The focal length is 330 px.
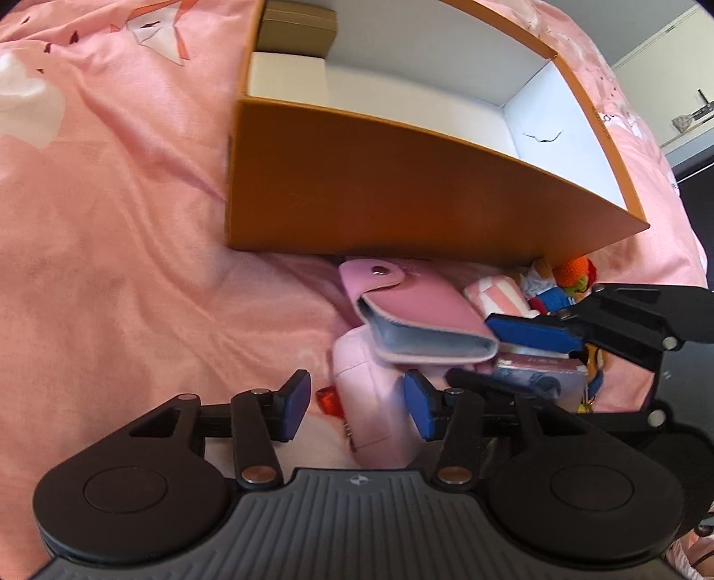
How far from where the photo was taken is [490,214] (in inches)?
6.57

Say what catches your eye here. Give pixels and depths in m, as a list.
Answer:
- white block (286, 80): 0.204 m
- pale pink pouch (370, 400): 0.159 m
- small printed box (543, 379): 0.157 m
- pink bedsheet (110, 249): 0.136 m
- pink snap-flap card holder (416, 312): 0.165 m
- orange crocheted toy (576, 271): 0.281 m

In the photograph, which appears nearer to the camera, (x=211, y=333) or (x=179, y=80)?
(x=211, y=333)

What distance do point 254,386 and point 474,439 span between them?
12.2 centimetres

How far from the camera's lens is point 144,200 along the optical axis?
0.16m

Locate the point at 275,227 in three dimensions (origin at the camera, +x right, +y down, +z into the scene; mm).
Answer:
(-42, -36, 164)

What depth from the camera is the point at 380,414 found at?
0.504 ft

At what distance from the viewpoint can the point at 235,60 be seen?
21.3 centimetres

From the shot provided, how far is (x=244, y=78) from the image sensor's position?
0.09m

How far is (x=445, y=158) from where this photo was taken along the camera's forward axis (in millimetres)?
119

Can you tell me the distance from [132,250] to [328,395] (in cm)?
13.6

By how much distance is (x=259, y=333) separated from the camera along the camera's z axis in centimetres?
17.5

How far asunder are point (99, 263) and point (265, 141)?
10.0 centimetres

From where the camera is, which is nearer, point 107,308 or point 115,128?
point 107,308

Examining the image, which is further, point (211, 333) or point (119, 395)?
point (211, 333)

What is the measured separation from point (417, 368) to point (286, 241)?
0.10 metres

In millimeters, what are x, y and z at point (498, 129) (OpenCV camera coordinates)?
(162, -195, 325)

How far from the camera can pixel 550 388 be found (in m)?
0.16
